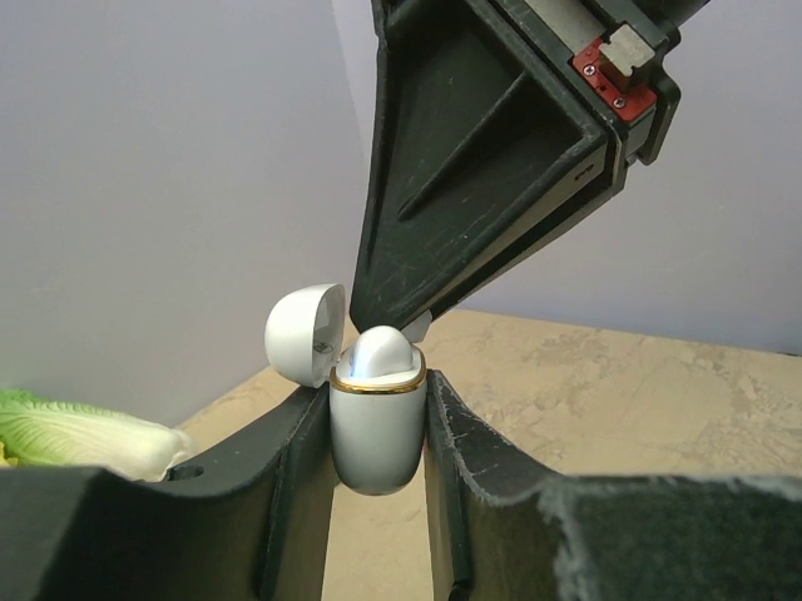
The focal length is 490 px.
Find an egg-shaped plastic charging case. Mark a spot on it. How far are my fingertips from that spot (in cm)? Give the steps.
Where the fingertips would meet: at (381, 385), depth ≈ 14.8 cm
Egg-shaped plastic charging case: at (377, 378), depth ≈ 10.7 cm
Ahead = object depth − fingertip depth = 10.7 − 14.8 = -4.1 cm
Right of the fingertips ≈ 0.1 cm
Down from the fingertips ≈ -0.8 cm
Distance = √(ahead² + right² + down²) = √((-4.1)² + 0.1² + (-0.8)²) = 4.2 cm
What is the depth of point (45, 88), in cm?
52.0
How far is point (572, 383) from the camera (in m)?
0.605
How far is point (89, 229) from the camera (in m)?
0.567
